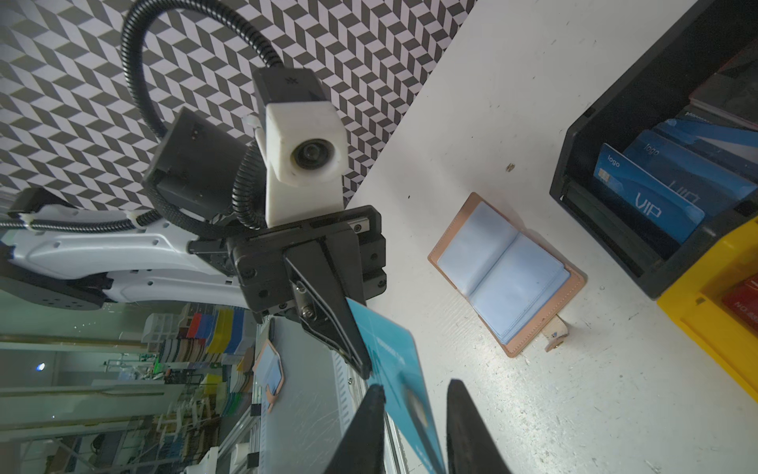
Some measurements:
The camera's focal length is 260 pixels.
Q: What distance lies between the card holder located at (500, 274) and the tips of the gripper?
(a) 338 mm (b) 237 mm (c) 690 mm (d) 483 mm
A: b
Q: Relative to my fingertips, how far to the side is the black bin located at (606, 241)?
(a) right by 163 mm (b) left by 163 mm
A: a
Q: How much more forward travel do the fingers need to be level with the black bin located at (606, 241)?
(a) 267 mm (b) 123 mm
A: b
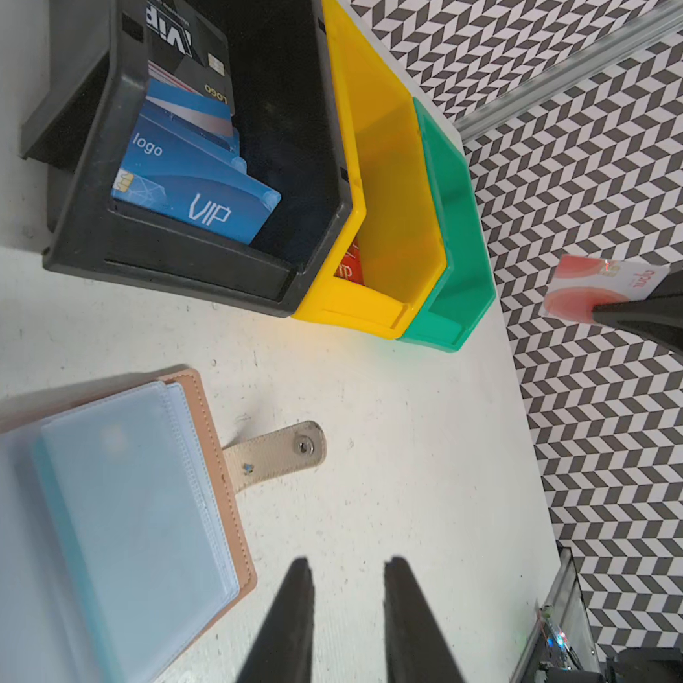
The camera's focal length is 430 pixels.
Q: What distance lies between the black bin located at (182, 261) and the tips of the gripper?
(a) 89 mm (b) 131 mm
A: b
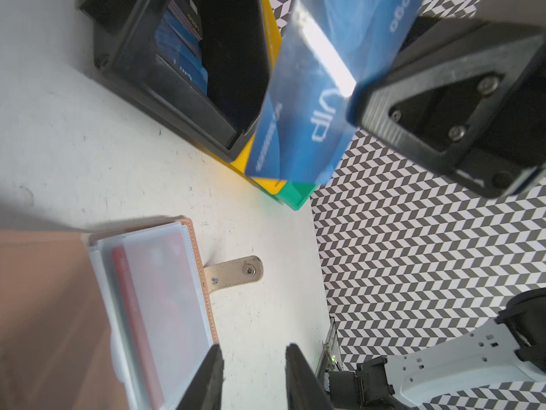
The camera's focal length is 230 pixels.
Q: What distance lies between the blue VIP card located at (298, 117) and the tips of the gripper?
(a) 95 mm (b) 51 mm (c) 27 mm
A: a
